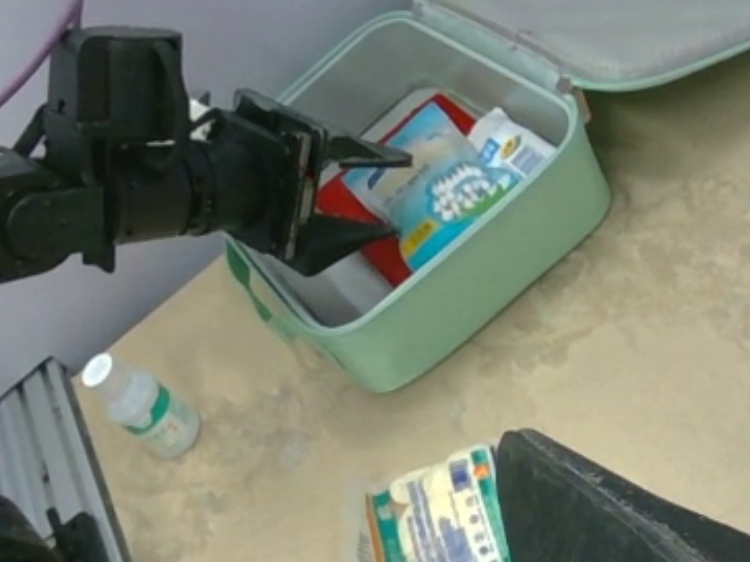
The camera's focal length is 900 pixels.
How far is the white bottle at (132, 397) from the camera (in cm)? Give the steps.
Physical span ≈ 10.3 cm
Edge pixels: (89, 361), (189, 445)
Apparent span = sqrt((189 - 89)^2 + (445 - 361)^2) = 131 px
Depth = focal length * physical span / apparent span = 900 * 10.3 / 131 = 70.8 cm
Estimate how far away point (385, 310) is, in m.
0.559
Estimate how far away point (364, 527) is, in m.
0.572
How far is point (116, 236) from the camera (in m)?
0.503
